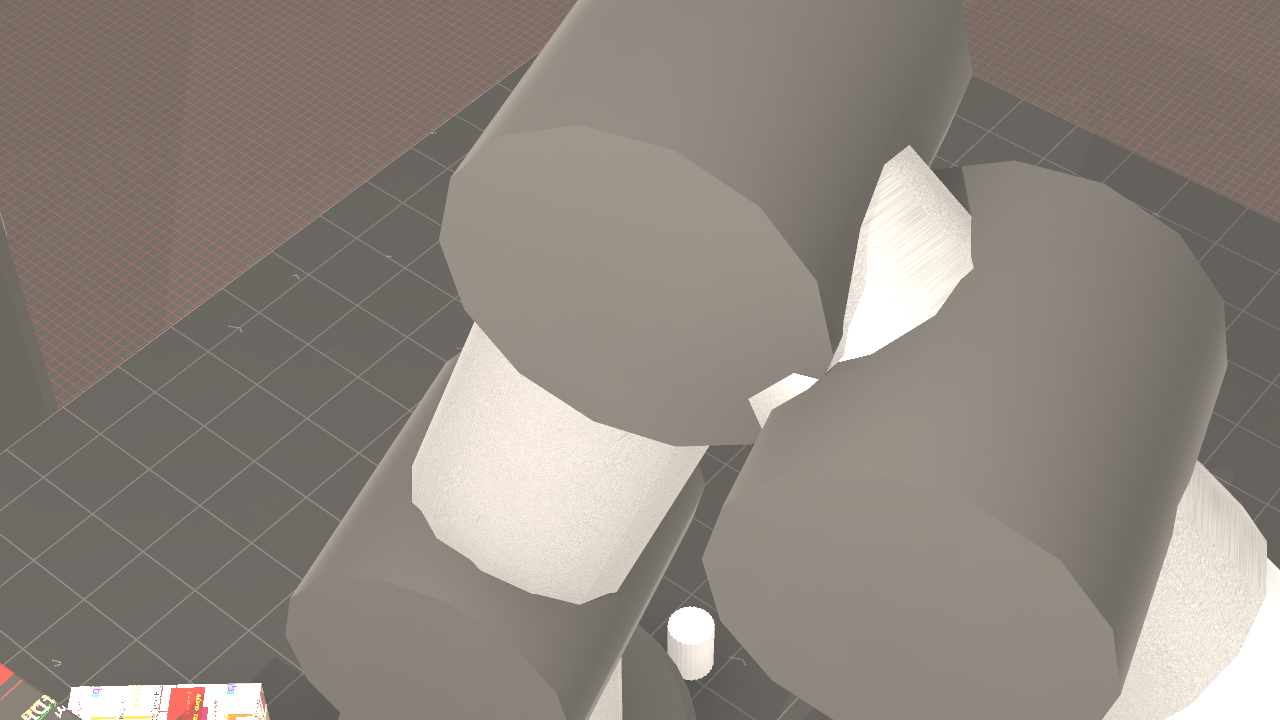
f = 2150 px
[request] If you stretched a string from the surface at 190,471 straight to the cap seen at 691,642, how long would it be, in cm? A rough figure will do.
[reply] Approximately 24cm.
[request] The cap seen at 691,642 nearer to the lens than the surface at 1100,589?
[reply] No
[request] Compare the depth of the surface at 1232,10 and the surface at 353,213. Which is farther?
[reply] The surface at 1232,10 lies farther out.
[request] How far from the camera would you say the surface at 190,471 is, in cm? A rough figure will do.
[reply] Somewhere near 92cm.
[request] Is the surface at 1046,245 nearer to the camera than the surface at 341,613, or the other way round?
[reply] The closer one is the surface at 1046,245.
[request] What's the range from the camera to the surface at 679,72, in cm? A rough figure will do.
[reply] The camera is 49cm from the surface at 679,72.
[request] What's the length of the vector from the surface at 353,213 to the surface at 1232,10, in cm? A rough figure will do.
[reply] Somewhere around 169cm.
